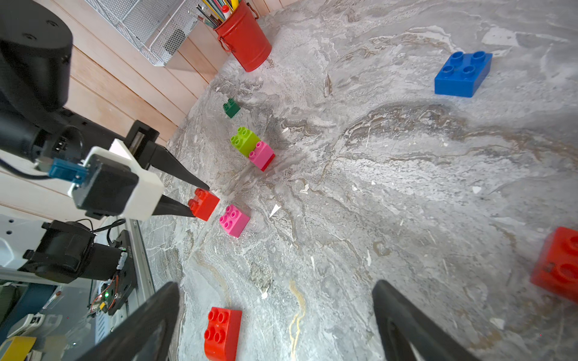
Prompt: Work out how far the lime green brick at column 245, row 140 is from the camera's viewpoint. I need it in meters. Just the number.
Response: 0.289

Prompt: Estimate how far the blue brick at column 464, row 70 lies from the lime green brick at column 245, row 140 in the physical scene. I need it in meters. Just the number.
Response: 0.247

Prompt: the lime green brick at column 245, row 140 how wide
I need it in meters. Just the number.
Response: 0.034

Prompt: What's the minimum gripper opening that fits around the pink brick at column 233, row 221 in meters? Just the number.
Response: 0.036

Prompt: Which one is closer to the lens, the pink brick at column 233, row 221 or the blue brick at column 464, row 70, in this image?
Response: blue brick

